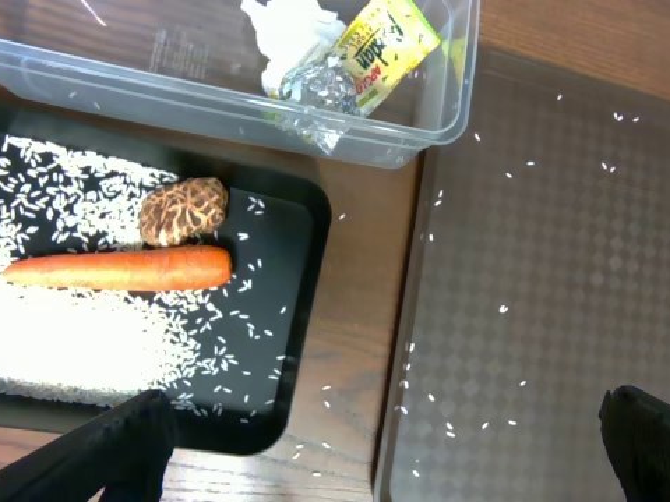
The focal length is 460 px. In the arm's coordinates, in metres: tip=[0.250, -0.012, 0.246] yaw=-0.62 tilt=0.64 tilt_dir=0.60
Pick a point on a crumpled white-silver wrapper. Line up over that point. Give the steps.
Crumpled white-silver wrapper: at (295, 63)
Going straight down, the gripper lands at: (305, 341)
Offset right in the image ≈ -0.017 m
Offset up in the image ≈ 0.198 m
Image right, in the arm's axes = (cos(yaw), sin(yaw)) = (cos(-0.62), sin(-0.62)) = (0.814, -0.581)
Image up, in the arm's axes = (-sin(yaw), cos(yaw)) = (0.581, 0.814)
Move = offset right × image right + offset up × image up = -0.017 × (0.814, -0.581) + 0.198 × (0.581, 0.814) = (0.101, 0.171) m
Target = tip + move = (0.250, -0.012) + (0.101, 0.171) = (0.351, 0.159) m
Distance to move = √(0.101² + 0.171²) = 0.199 m
Already lined up (within 0.02 m)? 0.199 ≥ 0.02, so no
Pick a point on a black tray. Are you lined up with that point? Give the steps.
Black tray: at (295, 301)
Going straight down, the gripper lands at: (305, 341)
Offset right in the image ≈ -0.008 m
Offset up in the image ≈ 0.029 m
Image right, in the arm's axes = (cos(yaw), sin(yaw)) = (cos(-0.62), sin(-0.62)) = (0.814, -0.581)
Image up, in the arm's axes = (-sin(yaw), cos(yaw)) = (0.581, 0.814)
Move = offset right × image right + offset up × image up = -0.008 × (0.814, -0.581) + 0.029 × (0.581, 0.814) = (0.010, 0.028) m
Target = tip + move = (0.250, -0.012) + (0.010, 0.028) = (0.260, 0.016) m
Distance to move = √(0.010² + 0.028²) = 0.030 m
Lined up (within 0.02 m)? 0.030 ≥ 0.02, so no
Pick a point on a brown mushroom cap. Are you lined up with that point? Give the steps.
Brown mushroom cap: at (180, 209)
Going straight down, the gripper lands at: (305, 341)
Offset right in the image ≈ -0.087 m
Offset up in the image ≈ 0.088 m
Image right, in the arm's axes = (cos(yaw), sin(yaw)) = (cos(-0.62), sin(-0.62)) = (0.814, -0.581)
Image up, in the arm's axes = (-sin(yaw), cos(yaw)) = (0.581, 0.814)
Move = offset right × image right + offset up × image up = -0.087 × (0.814, -0.581) + 0.088 × (0.581, 0.814) = (-0.020, 0.122) m
Target = tip + move = (0.250, -0.012) + (-0.020, 0.122) = (0.230, 0.110) m
Distance to move = √((-0.020)² + 0.122²) = 0.124 m
Lined up (within 0.02 m)? 0.124 ≥ 0.02, so no
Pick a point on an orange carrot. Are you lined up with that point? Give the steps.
Orange carrot: at (123, 268)
Going straight down, the gripper lands at: (305, 341)
Offset right in the image ≈ -0.120 m
Offset up in the image ≈ 0.048 m
Image right, in the arm's axes = (cos(yaw), sin(yaw)) = (cos(-0.62), sin(-0.62)) = (0.814, -0.581)
Image up, in the arm's axes = (-sin(yaw), cos(yaw)) = (0.581, 0.814)
Move = offset right × image right + offset up × image up = -0.120 × (0.814, -0.581) + 0.048 × (0.581, 0.814) = (-0.070, 0.109) m
Target = tip + move = (0.250, -0.012) + (-0.070, 0.109) = (0.180, 0.097) m
Distance to move = √((-0.070)² + 0.109²) = 0.130 m
Lined up (within 0.02 m)? 0.130 ≥ 0.02, so no
